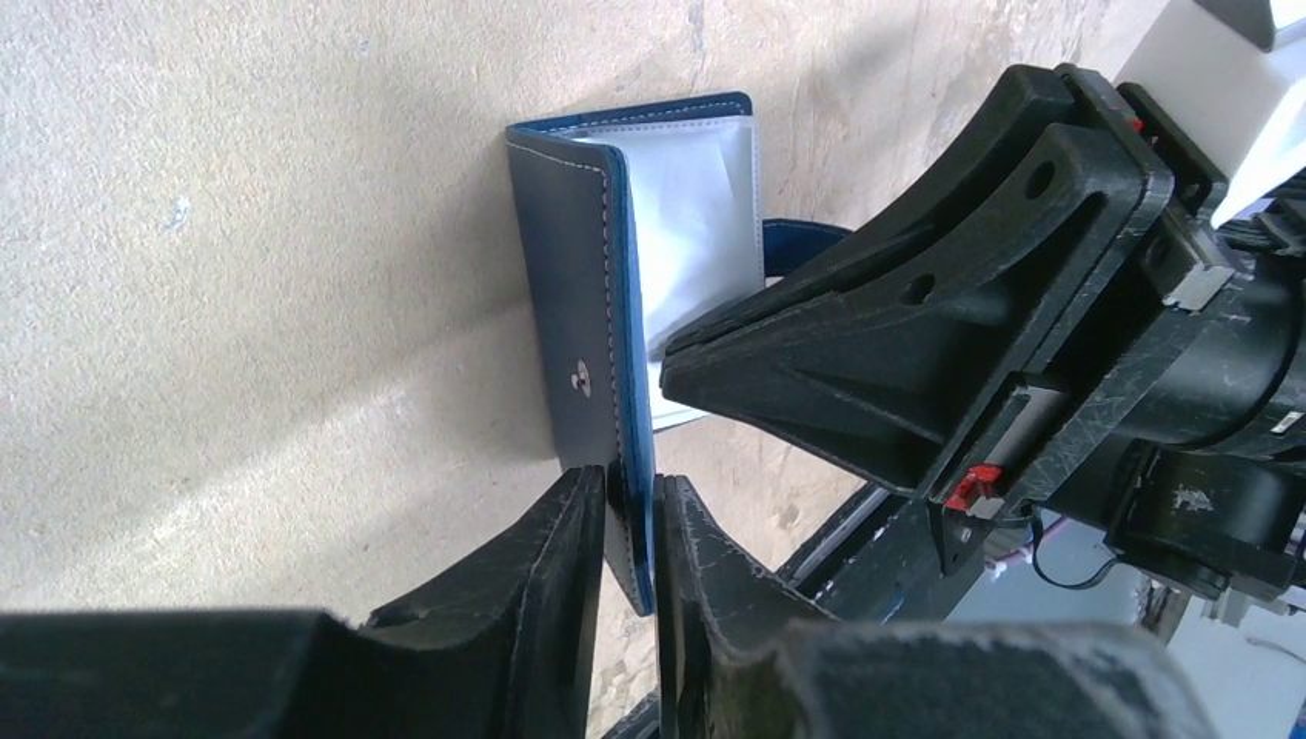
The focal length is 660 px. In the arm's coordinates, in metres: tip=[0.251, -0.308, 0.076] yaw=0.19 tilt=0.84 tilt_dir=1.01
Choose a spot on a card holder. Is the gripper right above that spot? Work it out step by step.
Card holder: at (610, 230)
Spot straight below the gripper: (502, 408)
Offset right in the picture ≈ -0.004 m
Offset up in the picture ≈ 0.056 m
Picture right, in the arm's axes = (cos(yaw), sin(yaw)) = (cos(0.19), sin(0.19)) = (0.982, 0.189)
Picture up, in the arm's axes = (-sin(yaw), cos(yaw)) = (-0.189, 0.982)
Move = offset right × picture right + offset up × picture up = -0.004 × (0.982, 0.189) + 0.056 × (-0.189, 0.982) = (-0.015, 0.054) m
New position = tip + move = (0.251, -0.308) + (-0.015, 0.054) = (0.236, -0.254) m
Length of the move = √((-0.015)² + 0.054²) = 0.056 m
Lined up (within 0.02 m)? 0.056 ≥ 0.02, so no
